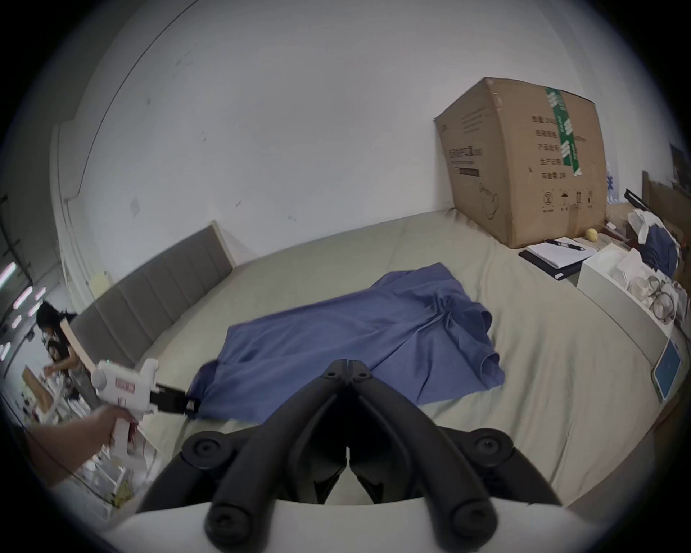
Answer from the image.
Judging by depth only, is point 393,368 nearer to the viewer than point 299,253?
Yes
How far from the camera would you say point 290,373 is, in m?
0.339 m
Report the depth value at point 366,163. Use m.
0.977 m
Depth-wise, how much farther is point 367,178 than point 490,171, in m?
0.536 m
Where along the depth axis is point 327,209, counting from the camera, in m?
1.130 m
Please estimate how far point 393,368 lies from point 299,253. Use m.
0.870 m
